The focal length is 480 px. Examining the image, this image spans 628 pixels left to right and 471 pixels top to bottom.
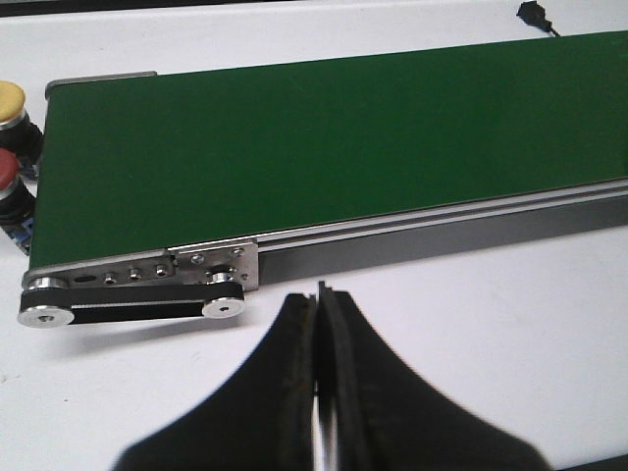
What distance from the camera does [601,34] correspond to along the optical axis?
1.369 ft

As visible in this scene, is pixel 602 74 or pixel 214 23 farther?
pixel 214 23

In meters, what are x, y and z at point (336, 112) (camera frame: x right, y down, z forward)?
(0.016, -0.074, 0.353)

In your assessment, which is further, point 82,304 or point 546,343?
point 546,343

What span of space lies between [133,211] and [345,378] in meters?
0.247

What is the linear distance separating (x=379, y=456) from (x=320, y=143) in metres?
0.286

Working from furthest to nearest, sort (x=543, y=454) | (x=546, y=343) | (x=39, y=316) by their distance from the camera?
(x=546, y=343) > (x=543, y=454) > (x=39, y=316)

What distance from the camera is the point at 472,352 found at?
0.332 m

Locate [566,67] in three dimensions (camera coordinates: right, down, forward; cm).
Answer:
(20.4, -11.9, 39.3)

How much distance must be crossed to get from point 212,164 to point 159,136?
44mm

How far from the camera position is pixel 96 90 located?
1.148 feet

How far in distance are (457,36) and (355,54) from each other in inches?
4.59

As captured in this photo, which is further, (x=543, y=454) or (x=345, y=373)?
(x=543, y=454)

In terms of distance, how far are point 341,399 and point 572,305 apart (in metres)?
0.336

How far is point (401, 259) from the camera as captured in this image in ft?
1.207

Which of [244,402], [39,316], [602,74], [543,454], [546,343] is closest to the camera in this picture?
[244,402]

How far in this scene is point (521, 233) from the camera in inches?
15.19

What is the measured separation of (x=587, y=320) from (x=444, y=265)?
105mm

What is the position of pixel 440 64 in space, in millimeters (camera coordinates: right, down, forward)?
(100, -120, 387)

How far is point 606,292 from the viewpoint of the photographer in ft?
1.188

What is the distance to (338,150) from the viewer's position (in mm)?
332

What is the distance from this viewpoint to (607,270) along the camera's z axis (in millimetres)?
372

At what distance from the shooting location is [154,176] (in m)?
0.312
